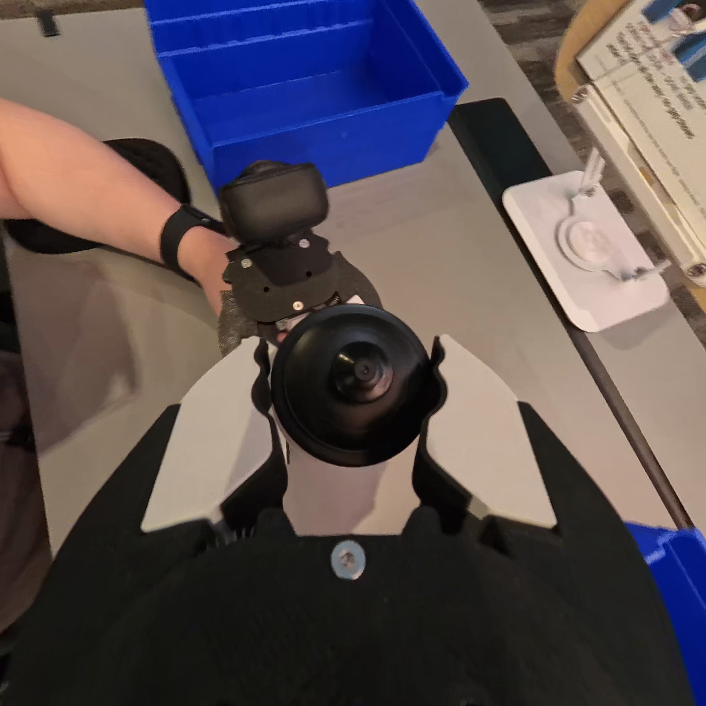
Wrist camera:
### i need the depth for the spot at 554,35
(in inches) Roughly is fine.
70

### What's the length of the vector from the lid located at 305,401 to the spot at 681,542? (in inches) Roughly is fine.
13

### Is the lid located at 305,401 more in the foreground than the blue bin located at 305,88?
yes

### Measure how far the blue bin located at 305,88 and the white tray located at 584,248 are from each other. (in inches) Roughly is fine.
18

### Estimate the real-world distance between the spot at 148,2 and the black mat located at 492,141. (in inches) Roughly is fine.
18

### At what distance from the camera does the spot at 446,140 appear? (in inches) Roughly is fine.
17

